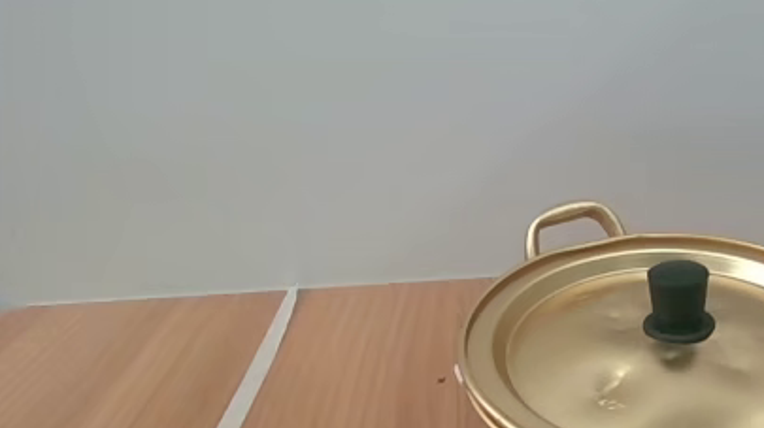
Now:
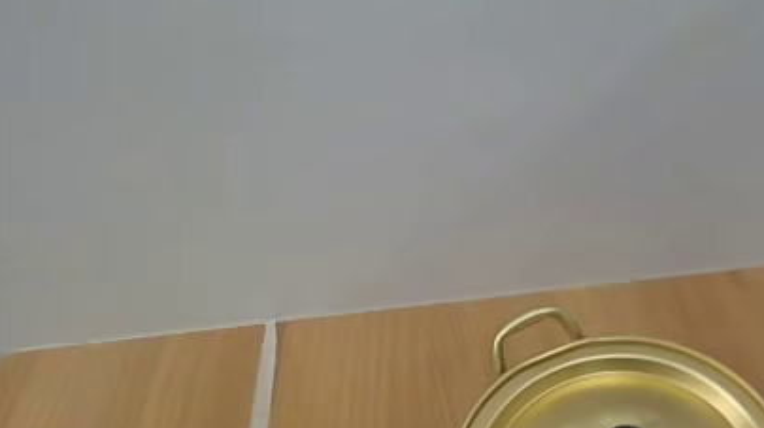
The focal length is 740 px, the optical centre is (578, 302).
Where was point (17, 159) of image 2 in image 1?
[71, 61]
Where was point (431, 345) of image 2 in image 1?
[460, 309]
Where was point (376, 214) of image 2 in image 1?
[415, 155]
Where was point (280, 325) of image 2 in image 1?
[302, 291]
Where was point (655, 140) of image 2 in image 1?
[706, 83]
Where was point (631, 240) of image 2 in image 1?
[681, 211]
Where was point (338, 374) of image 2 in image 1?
[356, 328]
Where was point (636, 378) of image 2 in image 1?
hidden
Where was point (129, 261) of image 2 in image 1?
[158, 197]
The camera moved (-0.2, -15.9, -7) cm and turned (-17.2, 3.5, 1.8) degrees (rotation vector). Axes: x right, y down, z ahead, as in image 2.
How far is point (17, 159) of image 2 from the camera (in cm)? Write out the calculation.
Match in image 1: (71, 61)
Lens distortion: too large to triangulate
Depth ≈ 40.4 cm
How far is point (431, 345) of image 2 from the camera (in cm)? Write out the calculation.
Match in image 1: (460, 309)
Lens distortion: small
Without the rotation = (460, 309) rotated by (17.2, -3.5, -1.8) degrees = (403, 84)
Parallax in y = 84 − 345 = -261 px
Pixels from centre = 84 − 302 = -218 px
Depth = (focal length × move down − pixels from centre × move ahead) ÷ parallax = (740 × (-15.9) − (-218) × (-7)) ÷ (-261) = (-11766 − 1526) ÷ (-261) = -13292 ÷ (-261) = 50.9 cm
